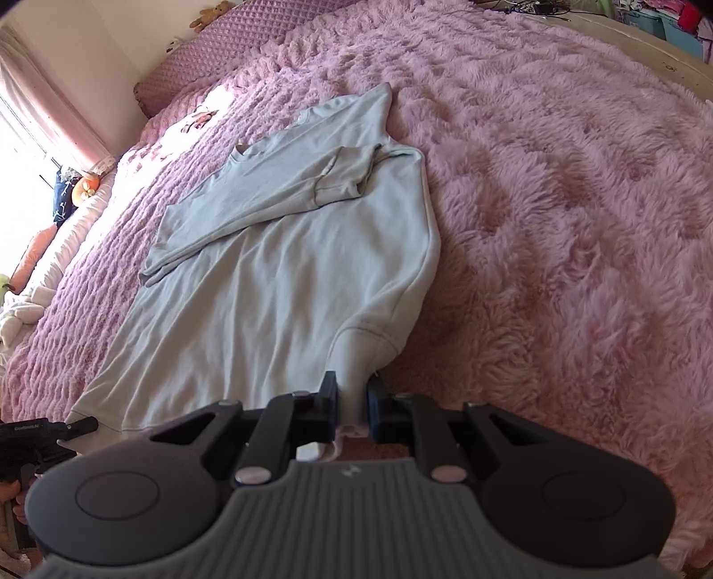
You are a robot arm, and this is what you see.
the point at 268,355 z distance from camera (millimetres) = 254
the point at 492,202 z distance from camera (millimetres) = 226
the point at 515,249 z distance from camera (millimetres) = 192
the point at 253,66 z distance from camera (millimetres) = 1357
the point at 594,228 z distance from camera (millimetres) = 167
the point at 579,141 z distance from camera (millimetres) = 207
